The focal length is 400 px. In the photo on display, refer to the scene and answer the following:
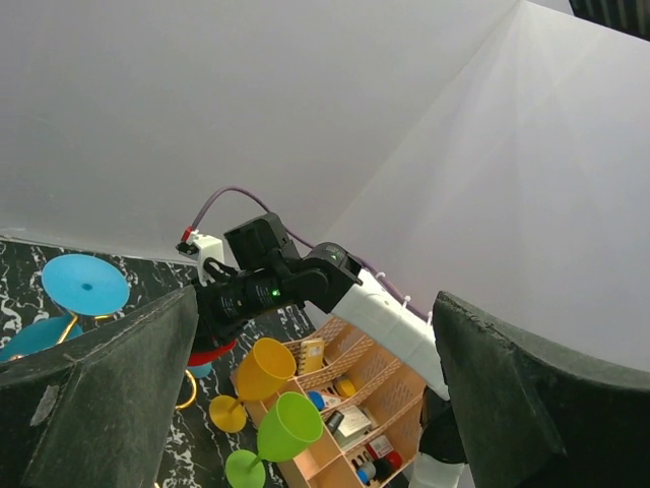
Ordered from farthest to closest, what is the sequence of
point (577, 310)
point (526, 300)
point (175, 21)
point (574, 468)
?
point (526, 300) > point (577, 310) > point (175, 21) > point (574, 468)

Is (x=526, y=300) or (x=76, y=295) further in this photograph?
(x=526, y=300)

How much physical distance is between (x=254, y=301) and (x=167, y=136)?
1.502 ft

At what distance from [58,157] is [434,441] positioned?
756 mm

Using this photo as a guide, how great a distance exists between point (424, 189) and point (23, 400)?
1017 mm

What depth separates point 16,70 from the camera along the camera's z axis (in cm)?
59.8

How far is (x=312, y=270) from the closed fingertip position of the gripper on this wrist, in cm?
30.5

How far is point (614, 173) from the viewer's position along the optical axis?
0.72 meters

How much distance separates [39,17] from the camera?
1.876 feet

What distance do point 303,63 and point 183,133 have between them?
285 mm

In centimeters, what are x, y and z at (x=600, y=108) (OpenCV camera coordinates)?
(54.5, -26.6, 75.7)

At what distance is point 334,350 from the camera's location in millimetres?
993

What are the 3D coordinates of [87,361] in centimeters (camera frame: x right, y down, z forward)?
(-4.7, 2.3, 8.0)

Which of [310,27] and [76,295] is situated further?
[310,27]

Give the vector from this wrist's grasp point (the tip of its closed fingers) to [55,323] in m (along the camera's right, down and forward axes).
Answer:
(-0.254, 0.056, 0.234)

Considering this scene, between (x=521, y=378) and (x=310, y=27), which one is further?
(x=310, y=27)

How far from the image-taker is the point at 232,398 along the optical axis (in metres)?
0.75

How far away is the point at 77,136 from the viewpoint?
701 mm

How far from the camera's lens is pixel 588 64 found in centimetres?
78.8

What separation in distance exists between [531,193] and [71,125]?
0.89m

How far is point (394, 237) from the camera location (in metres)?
1.06

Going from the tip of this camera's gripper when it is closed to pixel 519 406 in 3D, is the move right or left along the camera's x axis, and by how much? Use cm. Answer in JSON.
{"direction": "right", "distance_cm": 4.4}

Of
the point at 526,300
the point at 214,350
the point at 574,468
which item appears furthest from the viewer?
the point at 526,300

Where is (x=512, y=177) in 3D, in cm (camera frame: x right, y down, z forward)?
(42.0, -14.9, 85.4)

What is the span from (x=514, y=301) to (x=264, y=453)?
56.8 centimetres

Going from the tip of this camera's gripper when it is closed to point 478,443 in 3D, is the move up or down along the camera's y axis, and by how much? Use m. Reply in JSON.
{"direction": "down", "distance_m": 0.033}

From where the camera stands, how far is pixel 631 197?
0.70m
